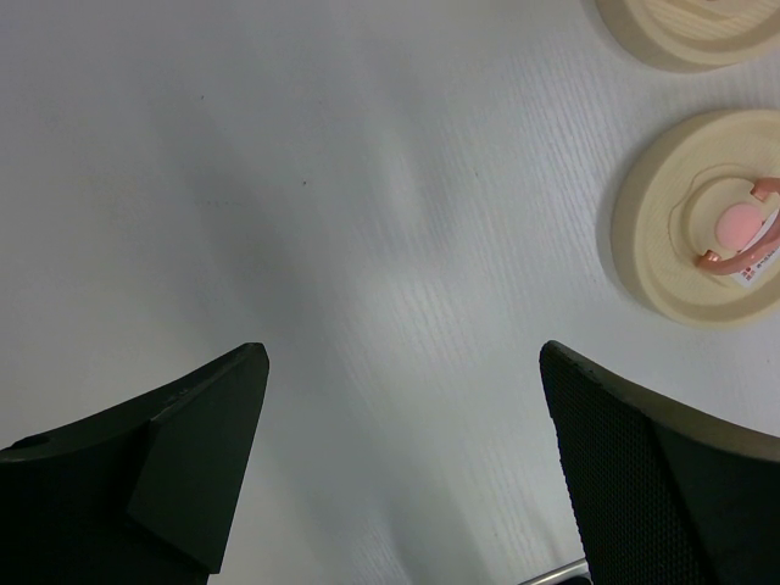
Query: how much to nudge the hand left or right for the small printed label
(in inches) Just the number. Count left as positive.
Result: -7.4
Query: Fingertips to the pink handle: how far in inches? Just the number.
Result: 7.5
Query: Fingertips to the cream round lid seen at (x=695, y=226), what's the distance in inches? Just the number.
Result: 7.4
Query: Is the small printed label still farther away than 1.7 inches along the line the tool tip is pointing?
Result: yes
